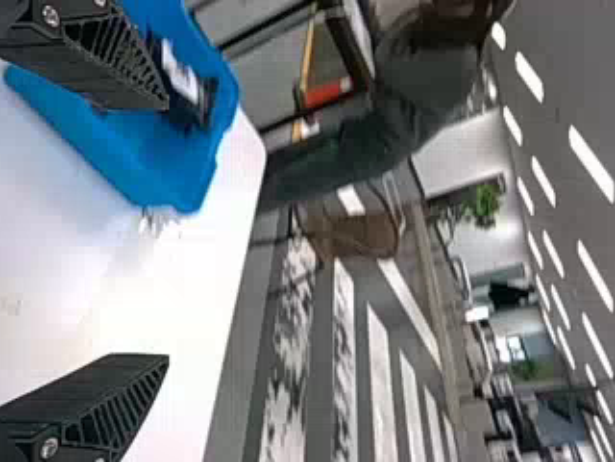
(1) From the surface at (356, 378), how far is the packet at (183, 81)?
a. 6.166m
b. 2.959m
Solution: b. 2.959m
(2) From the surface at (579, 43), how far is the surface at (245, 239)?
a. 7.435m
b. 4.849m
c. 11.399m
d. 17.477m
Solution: b. 4.849m
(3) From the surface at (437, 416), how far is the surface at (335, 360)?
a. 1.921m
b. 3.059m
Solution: b. 3.059m
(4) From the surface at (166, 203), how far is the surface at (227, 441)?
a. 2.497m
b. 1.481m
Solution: b. 1.481m
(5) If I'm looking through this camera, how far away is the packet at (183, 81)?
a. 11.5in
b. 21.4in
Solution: b. 21.4in
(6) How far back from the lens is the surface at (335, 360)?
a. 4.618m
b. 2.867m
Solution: b. 2.867m
